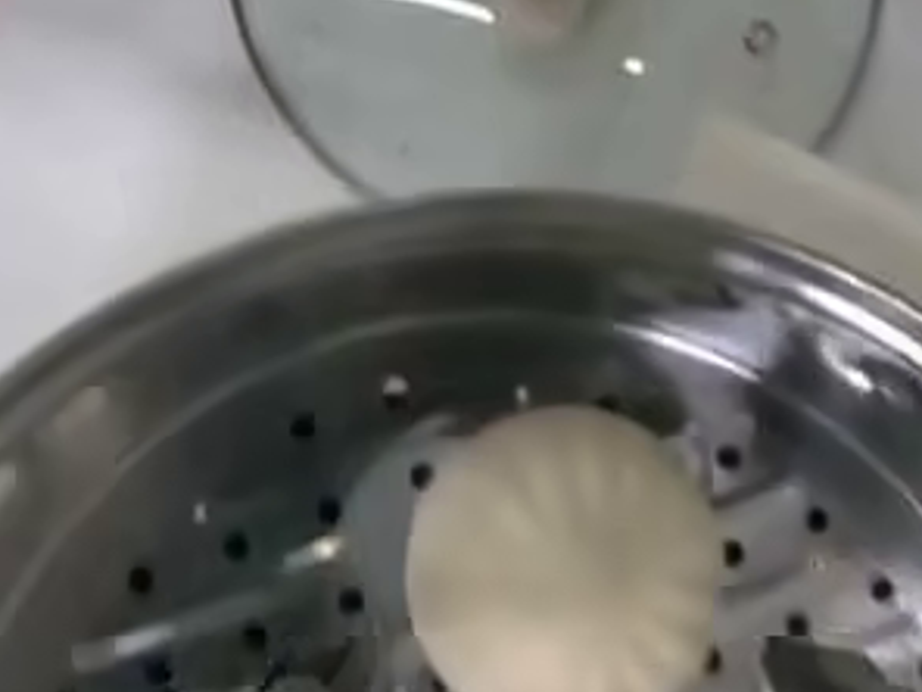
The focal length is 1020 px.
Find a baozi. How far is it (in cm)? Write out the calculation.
Pixel: (562, 571)
Edge pixels: (406, 573), (721, 573)
Size in pixels = 721 - 406 = 315 px
Real size: about 7.0 cm
Depth = focal length * real size / size in pixels = 1020 * 7.0 / 315 = 22.7 cm
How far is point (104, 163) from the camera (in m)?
0.419
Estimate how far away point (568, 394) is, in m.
0.259
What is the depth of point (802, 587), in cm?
25.8
